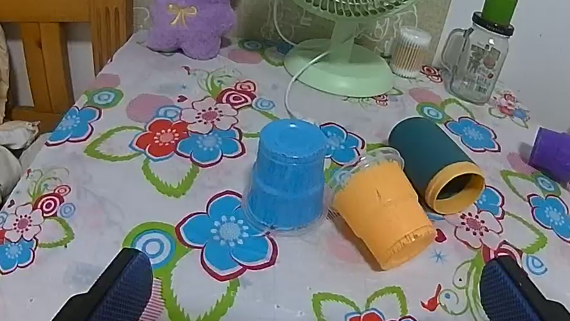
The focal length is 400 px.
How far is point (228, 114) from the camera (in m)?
0.471
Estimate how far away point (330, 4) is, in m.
0.469
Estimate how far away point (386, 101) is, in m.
0.571
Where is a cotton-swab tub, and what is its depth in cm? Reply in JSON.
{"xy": [410, 51], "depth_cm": 63.7}
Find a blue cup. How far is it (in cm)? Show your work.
Position in the image: (289, 181)
Edge pixels: (284, 231), (292, 118)
Size in the image = sqrt((292 - 284)**2 + (231 - 118)**2) = 113 px
Actual size ~ 9.4 cm
Depth = focal length * actual size / size in the image = 400 * 9.4 / 113 = 33.3 cm
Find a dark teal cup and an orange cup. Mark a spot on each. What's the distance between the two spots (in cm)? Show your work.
Dark teal cup: at (435, 166), depth ~ 36.9 cm
Orange cup: at (384, 211), depth ~ 29.9 cm
Difference in the image plane ~ 6.9 cm
Depth difference = 36.9 - 29.9 = 7.0 cm
Straight-line distance = sqrt(difference in the image plane**2 + depth difference**2) = sqrt(6.9**2 + 7.0**2) = 9.8 cm
